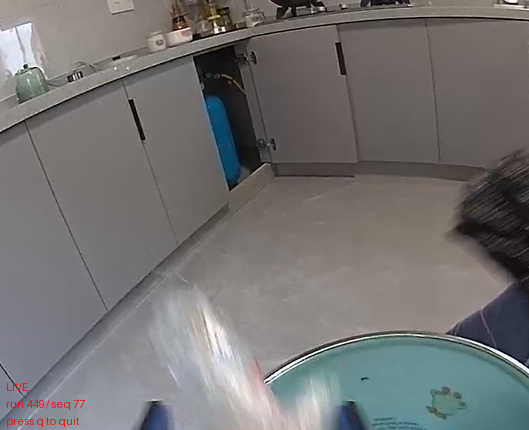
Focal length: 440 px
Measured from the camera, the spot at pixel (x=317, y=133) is two hundred six centimetres away.
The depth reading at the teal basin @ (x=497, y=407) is twenty-four centimetres.
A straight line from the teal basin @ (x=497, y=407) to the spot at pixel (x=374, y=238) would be one hundred thirty-five centimetres long.
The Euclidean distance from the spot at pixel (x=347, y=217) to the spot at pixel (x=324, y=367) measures one hundred fifty centimetres.
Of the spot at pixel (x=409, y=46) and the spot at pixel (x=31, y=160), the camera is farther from the spot at pixel (x=409, y=46).
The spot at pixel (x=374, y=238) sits one hundred fifty-seven centimetres from the camera.
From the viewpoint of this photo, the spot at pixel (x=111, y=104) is one hundred twenty-nine centimetres away.
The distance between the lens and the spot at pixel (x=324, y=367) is twenty-eight centimetres.
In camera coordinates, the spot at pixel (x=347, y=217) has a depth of one hundred seventy-four centimetres.
